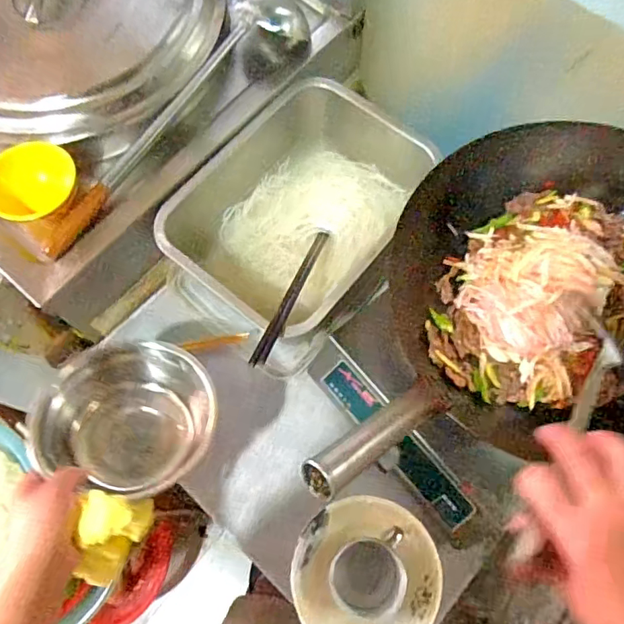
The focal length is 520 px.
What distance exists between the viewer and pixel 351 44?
2.679 ft

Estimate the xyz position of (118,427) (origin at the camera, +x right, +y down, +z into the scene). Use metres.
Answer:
(-0.236, 0.141, 0.639)

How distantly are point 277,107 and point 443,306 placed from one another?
1.303ft

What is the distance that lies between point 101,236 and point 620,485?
2.062 feet

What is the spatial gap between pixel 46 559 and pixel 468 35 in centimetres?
80.2

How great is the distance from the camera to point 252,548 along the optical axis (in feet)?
2.274

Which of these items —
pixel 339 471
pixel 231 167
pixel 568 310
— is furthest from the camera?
pixel 231 167

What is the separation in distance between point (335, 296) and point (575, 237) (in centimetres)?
28.3

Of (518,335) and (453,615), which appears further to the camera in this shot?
(453,615)

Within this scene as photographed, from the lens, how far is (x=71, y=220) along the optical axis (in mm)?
664

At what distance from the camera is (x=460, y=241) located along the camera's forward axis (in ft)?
2.104

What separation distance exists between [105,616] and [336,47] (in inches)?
46.20

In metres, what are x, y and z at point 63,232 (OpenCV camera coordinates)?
(-0.314, -0.101, 0.661)

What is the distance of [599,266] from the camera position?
588mm

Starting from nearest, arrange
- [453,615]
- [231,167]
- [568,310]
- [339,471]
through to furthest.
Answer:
[339,471], [568,310], [453,615], [231,167]

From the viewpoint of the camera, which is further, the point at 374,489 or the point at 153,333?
the point at 153,333

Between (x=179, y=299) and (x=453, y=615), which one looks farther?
(x=179, y=299)

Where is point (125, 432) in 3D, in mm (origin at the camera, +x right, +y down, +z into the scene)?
(-230, 149, 643)

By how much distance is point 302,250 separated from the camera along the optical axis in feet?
2.528

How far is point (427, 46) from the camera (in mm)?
778

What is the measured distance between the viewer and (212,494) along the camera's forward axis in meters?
0.706

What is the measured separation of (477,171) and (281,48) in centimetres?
36.6

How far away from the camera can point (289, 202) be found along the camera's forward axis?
79.6 cm
